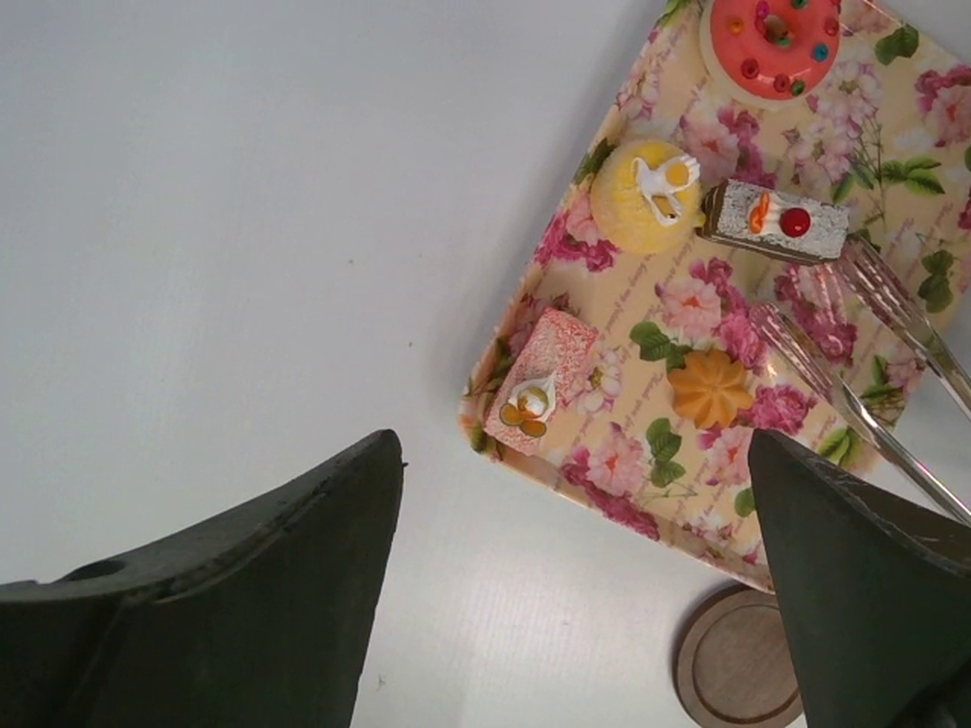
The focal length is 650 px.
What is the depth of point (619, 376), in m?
0.34
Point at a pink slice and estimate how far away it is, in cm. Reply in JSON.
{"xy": [540, 382], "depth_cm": 29.2}
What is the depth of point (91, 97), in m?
0.29
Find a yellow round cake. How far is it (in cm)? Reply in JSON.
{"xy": [644, 196], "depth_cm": 29.8}
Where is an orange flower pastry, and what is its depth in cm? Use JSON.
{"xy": [709, 389], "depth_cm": 34.0}
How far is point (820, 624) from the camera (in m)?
0.11
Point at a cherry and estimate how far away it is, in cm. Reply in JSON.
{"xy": [798, 223], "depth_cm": 30.8}
